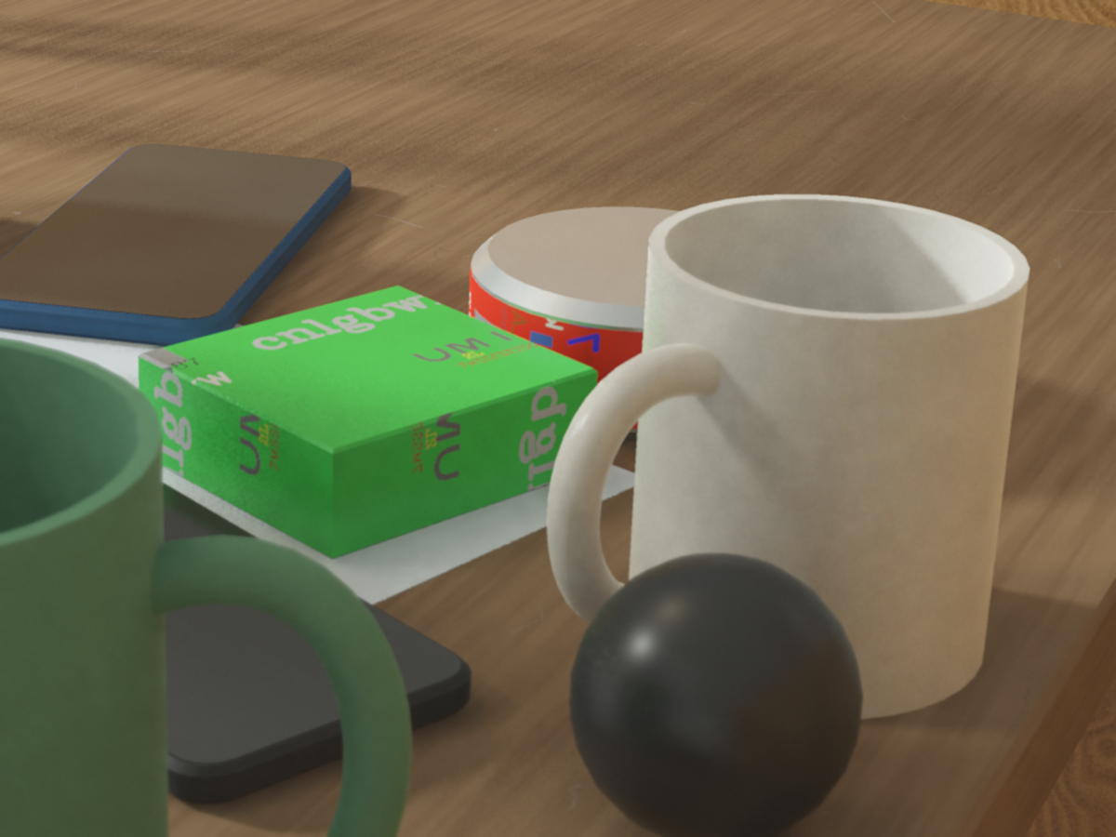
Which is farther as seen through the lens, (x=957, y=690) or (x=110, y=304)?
(x=110, y=304)

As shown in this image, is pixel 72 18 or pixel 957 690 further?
pixel 72 18

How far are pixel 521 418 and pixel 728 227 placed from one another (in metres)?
0.08

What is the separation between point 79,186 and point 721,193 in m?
0.20

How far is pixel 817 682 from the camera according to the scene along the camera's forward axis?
444 mm

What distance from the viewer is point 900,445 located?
49.1cm

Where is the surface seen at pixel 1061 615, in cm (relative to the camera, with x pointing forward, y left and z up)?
(55.9, -10.8, -4.2)

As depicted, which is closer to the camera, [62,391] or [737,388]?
[62,391]

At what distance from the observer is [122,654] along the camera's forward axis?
0.36m

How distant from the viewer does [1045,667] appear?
1.761 ft

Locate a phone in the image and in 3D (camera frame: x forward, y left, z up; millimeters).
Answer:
(167, 244), at (731, 109, 49)

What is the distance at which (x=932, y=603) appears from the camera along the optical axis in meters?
0.51

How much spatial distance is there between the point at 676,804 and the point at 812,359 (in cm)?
9.0

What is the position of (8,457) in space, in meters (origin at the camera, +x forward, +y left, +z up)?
(0.407, 0.086, -0.006)

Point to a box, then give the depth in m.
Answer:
(363, 417), 0.575 m

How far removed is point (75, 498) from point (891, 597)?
6.82 inches

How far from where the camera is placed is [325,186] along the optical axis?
2.580ft

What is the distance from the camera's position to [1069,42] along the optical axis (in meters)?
1.03

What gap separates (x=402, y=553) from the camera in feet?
1.88
